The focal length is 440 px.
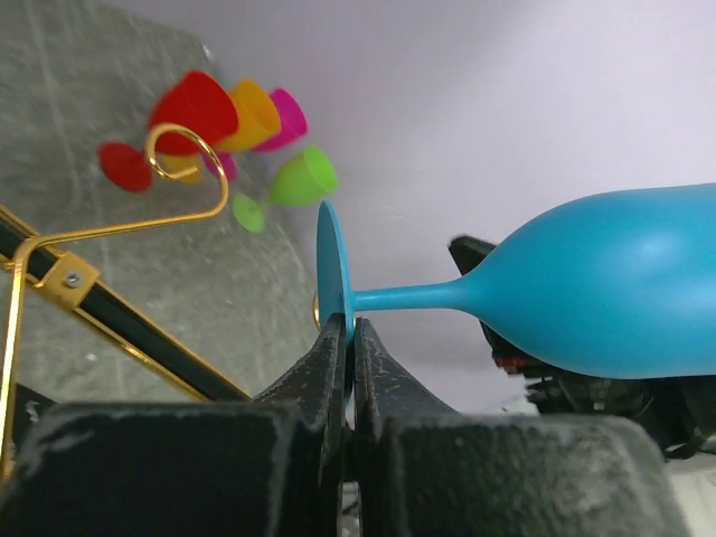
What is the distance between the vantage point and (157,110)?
1.638 feet

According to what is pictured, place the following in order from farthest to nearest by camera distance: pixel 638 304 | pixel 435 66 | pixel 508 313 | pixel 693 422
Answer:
pixel 435 66, pixel 693 422, pixel 508 313, pixel 638 304

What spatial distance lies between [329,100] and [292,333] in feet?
1.46

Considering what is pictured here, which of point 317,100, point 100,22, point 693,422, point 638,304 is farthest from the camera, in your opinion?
point 317,100

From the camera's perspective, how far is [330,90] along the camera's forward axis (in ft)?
2.71

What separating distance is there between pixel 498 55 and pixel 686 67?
0.885 feet

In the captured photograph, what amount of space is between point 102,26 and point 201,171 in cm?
24.7

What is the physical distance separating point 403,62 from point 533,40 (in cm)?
21.3

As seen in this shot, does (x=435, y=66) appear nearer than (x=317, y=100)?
Yes

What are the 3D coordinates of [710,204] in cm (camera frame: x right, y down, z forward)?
(13.1, -2.5, 16.0)

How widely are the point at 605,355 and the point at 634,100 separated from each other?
25.69 inches

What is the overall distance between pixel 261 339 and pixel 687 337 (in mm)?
584

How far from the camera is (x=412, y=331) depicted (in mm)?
892

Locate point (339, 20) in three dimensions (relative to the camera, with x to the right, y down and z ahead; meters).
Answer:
(-0.032, -0.456, 0.790)

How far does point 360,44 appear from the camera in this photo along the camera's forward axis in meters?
0.79

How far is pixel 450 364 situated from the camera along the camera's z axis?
88.0 cm

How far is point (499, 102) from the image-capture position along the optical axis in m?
0.73

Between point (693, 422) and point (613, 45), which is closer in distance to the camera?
point (693, 422)

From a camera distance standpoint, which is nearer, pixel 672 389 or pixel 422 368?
pixel 672 389

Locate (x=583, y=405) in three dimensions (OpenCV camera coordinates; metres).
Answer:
(0.159, 0.094, 0.305)

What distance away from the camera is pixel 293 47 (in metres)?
0.83

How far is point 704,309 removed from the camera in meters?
0.15

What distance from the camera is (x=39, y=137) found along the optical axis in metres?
0.49
